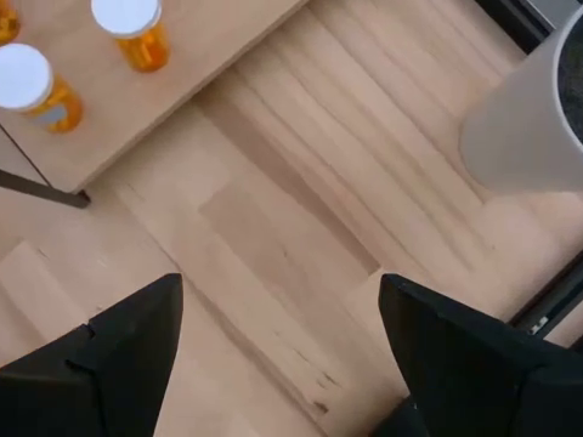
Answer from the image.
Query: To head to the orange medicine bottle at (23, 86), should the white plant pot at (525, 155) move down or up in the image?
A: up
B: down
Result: A
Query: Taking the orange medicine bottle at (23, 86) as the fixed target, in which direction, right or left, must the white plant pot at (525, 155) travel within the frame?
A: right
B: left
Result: B
